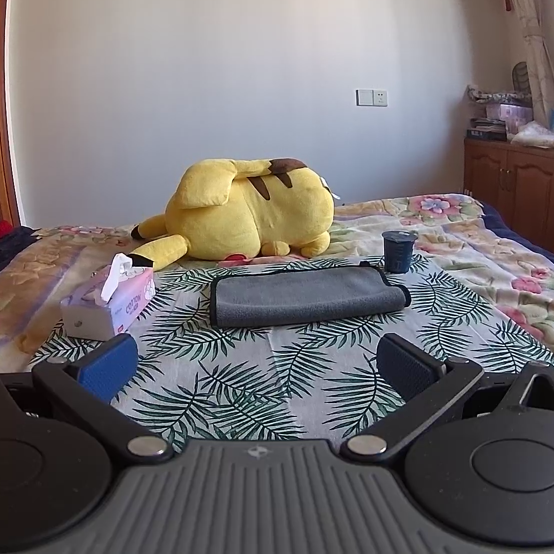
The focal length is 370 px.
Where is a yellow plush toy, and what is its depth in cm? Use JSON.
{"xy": [247, 215], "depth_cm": 83.1}
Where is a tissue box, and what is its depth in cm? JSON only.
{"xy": [112, 302], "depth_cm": 47.7}
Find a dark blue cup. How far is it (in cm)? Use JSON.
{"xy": [399, 251], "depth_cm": 66.6}
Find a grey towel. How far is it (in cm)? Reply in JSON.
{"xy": [306, 297], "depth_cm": 57.9}
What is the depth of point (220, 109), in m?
1.745
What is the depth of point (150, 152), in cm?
178.5
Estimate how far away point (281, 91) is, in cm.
174.0
